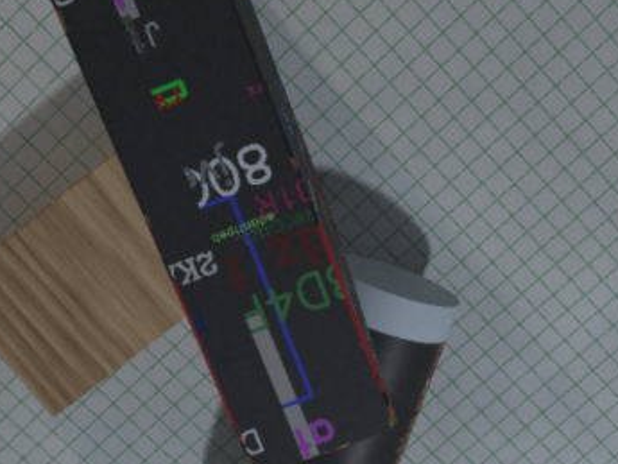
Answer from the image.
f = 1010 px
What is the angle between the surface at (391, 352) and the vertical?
~84 deg.
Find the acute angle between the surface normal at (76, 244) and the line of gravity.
~0 deg.
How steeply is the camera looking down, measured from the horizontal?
~78 deg.
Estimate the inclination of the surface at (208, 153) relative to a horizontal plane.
~0 deg.
